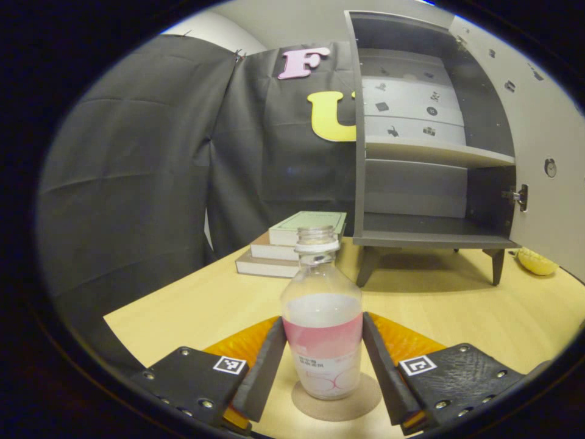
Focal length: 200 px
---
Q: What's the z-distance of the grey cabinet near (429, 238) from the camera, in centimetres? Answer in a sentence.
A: The distance between the lens and the grey cabinet near (429, 238) is 31.1 cm.
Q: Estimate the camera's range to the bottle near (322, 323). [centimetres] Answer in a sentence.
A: In camera coordinates, the bottle near (322, 323) has a depth of 10.6 cm.
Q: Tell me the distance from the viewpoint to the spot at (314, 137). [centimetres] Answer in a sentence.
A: Along the camera's viewing axis, the spot at (314, 137) is 82.3 cm out.
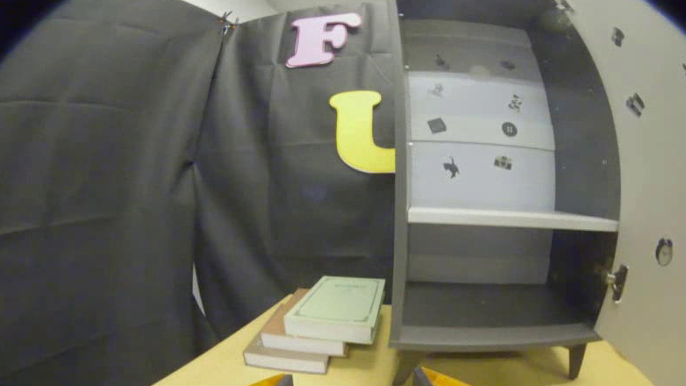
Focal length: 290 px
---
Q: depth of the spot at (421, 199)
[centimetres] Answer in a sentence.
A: The distance from the camera to the spot at (421, 199) is 67.7 cm.
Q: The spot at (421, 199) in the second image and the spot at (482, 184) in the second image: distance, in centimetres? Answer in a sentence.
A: Measured point to point, the spot at (421, 199) in the second image and the spot at (482, 184) in the second image are 16.0 cm apart.
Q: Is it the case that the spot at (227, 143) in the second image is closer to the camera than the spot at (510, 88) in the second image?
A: no
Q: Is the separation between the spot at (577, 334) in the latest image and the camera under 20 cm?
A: no
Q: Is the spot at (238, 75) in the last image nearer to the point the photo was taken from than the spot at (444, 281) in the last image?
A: no
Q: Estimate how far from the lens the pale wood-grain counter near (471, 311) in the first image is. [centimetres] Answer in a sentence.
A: The estimated depth of the pale wood-grain counter near (471, 311) in the first image from the camera is 22.0 cm.
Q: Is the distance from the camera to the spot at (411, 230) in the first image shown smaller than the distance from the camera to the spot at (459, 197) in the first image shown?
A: yes
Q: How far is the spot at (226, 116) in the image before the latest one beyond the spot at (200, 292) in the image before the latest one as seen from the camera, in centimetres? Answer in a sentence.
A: The spot at (226, 116) in the image before the latest one sits deeper in the scene than the spot at (200, 292) in the image before the latest one, by 49.1 cm.
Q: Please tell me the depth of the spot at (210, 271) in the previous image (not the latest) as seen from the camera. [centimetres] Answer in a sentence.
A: The photo places the spot at (210, 271) in the previous image (not the latest) at a depth of 53.3 cm.
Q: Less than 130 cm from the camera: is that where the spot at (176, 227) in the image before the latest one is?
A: yes
